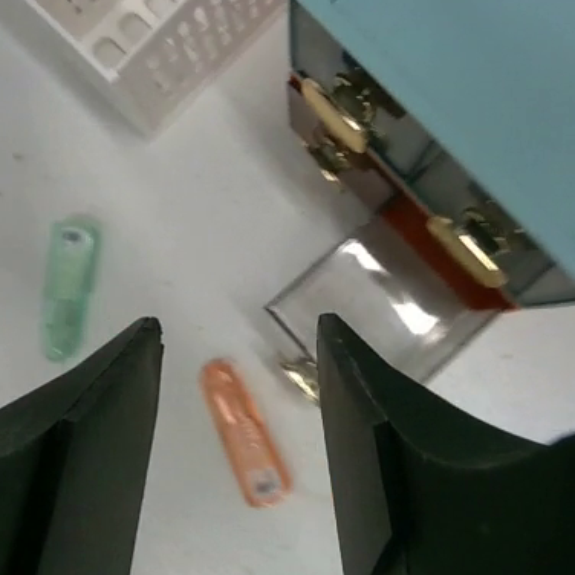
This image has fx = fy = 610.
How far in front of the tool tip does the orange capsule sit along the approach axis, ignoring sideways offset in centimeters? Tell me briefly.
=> I'd say 3.9 cm.
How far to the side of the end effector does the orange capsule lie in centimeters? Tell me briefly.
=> Around 0.7 cm to the right.
